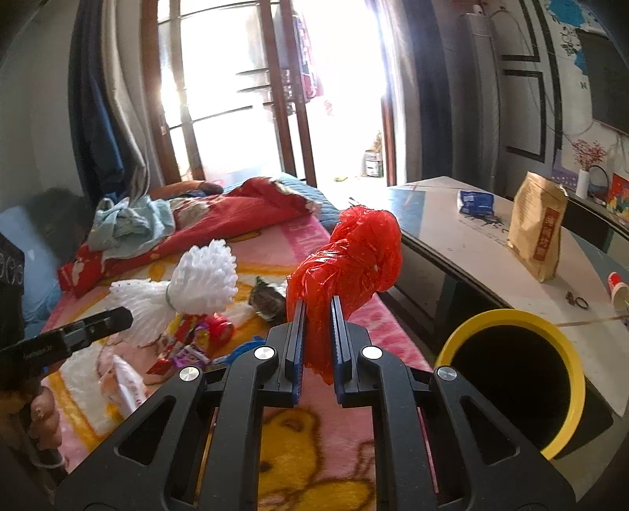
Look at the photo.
Which is the far one, the point at column 266, row 170 or the point at column 519, row 301?
point at column 266, row 170
Which is the far one, the point at column 404, row 135 or the point at column 171, row 197?
point at column 404, row 135
Which is the far one, the point at column 244, row 329 or the point at column 377, row 280?
point at column 244, row 329
Report the depth value at the point at column 515, row 280. In meters, please. Leave out the unit.
0.46
Measure the straight-line distance from the point at column 171, row 197 to the point at column 515, row 280. In meters, please. Leave out the unit.
1.52
How far from the point at column 266, row 170 is the point at column 377, row 280? In meters, please. Leave out the unit.
1.69
